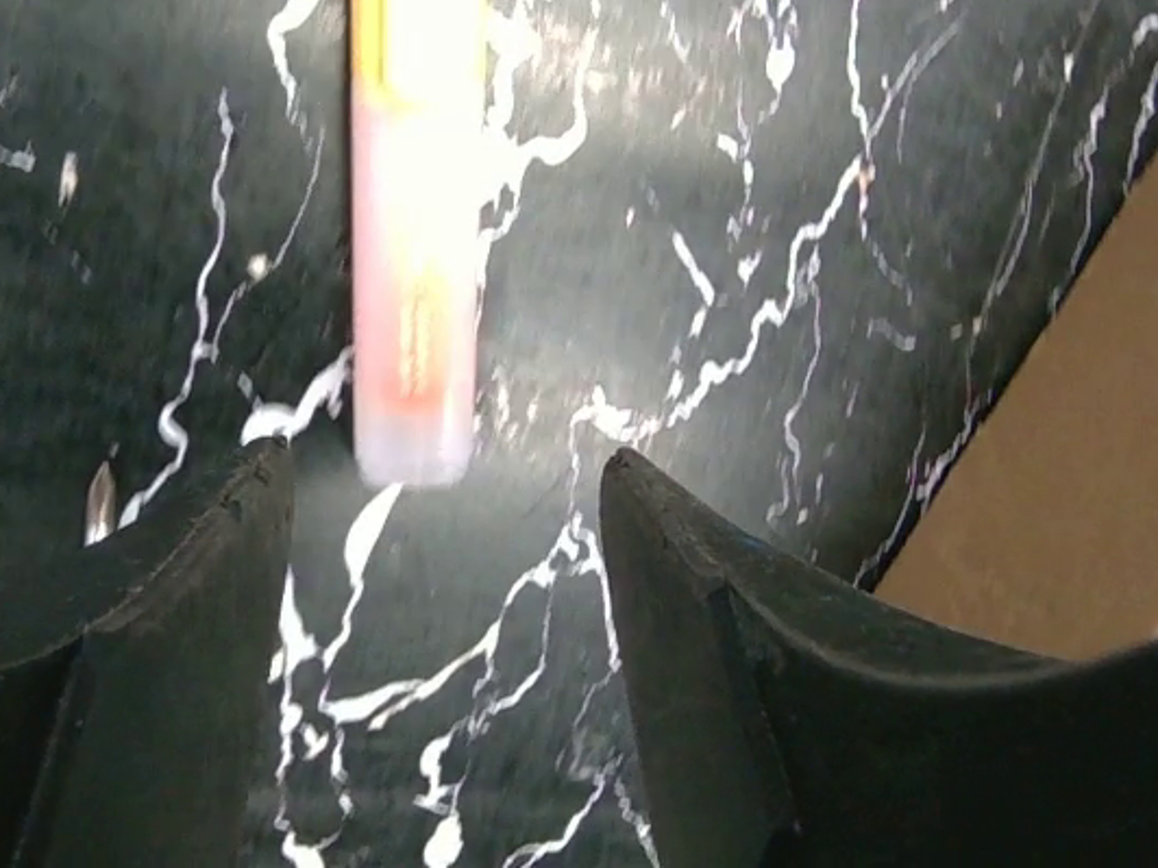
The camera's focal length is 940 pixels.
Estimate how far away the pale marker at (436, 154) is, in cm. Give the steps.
Physical size ≈ 2.4 cm
Endpoints: (352, 154), (482, 155)
Apparent size = sqrt((482 - 352)^2 + (155 - 154)^2) = 130 px
Distance = focal length * physical size / apparent size = 940 * 2.4 / 130 = 17.4 cm
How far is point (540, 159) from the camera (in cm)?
18.5
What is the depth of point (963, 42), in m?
0.197
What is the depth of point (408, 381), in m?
0.181
